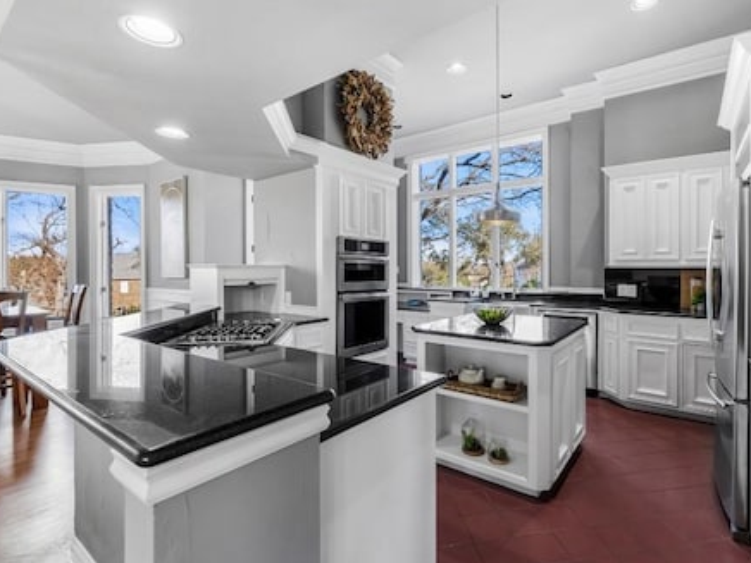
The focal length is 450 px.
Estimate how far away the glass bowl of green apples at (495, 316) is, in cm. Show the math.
Endpoints: (474, 313), (511, 313)
Actual span ≈ 24.7 cm
Span in the image = 511 - 474 = 37 px
Depth = focal length × actual span / span in the image = 450 × 24.7 / 37 = 300.4 cm
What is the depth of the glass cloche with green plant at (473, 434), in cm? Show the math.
Endpoints: (472, 418), (473, 456)
Actual span ≈ 23.9 cm
Span in the image = √((473 - 472)² + (456 - 418)²) = 38 px
Depth = focal length × actual span / span in the image = 450 × 23.9 / 38 = 283.0 cm
